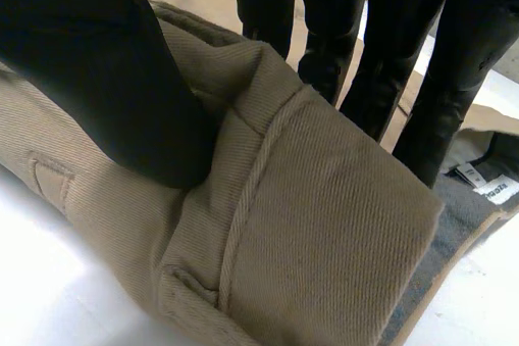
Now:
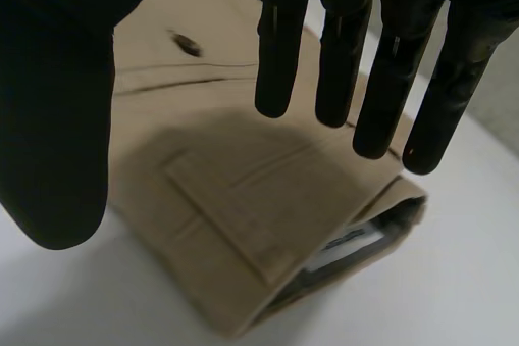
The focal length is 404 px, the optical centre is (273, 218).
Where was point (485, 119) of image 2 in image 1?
out of view
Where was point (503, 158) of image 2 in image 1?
out of view
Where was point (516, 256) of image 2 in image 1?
out of view
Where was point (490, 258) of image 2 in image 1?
out of view
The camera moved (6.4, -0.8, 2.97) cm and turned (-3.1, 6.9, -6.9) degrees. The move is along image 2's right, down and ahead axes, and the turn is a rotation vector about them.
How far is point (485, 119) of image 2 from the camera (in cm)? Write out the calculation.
Match in image 1: out of view, so can't triangulate
Estimated depth ≈ 60.4 cm
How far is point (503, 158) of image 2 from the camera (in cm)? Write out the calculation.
Match in image 1: out of view, so can't triangulate
Estimated depth ≈ 56.4 cm
